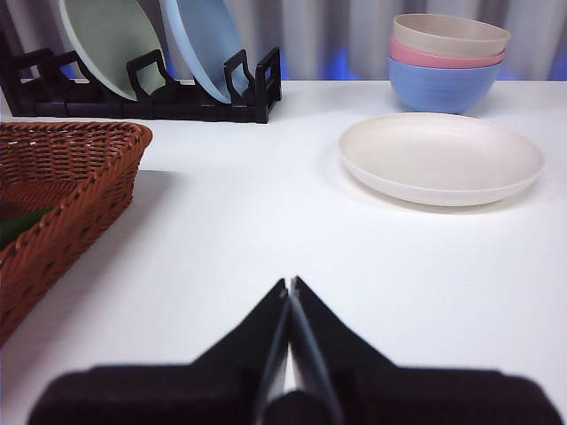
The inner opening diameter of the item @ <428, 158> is 18.5 cm.
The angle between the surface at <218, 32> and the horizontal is 70°.
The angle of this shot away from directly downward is 57°.
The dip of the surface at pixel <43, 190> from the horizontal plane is 9°.
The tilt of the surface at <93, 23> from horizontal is 76°.
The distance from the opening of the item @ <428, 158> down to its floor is 2.4 cm.
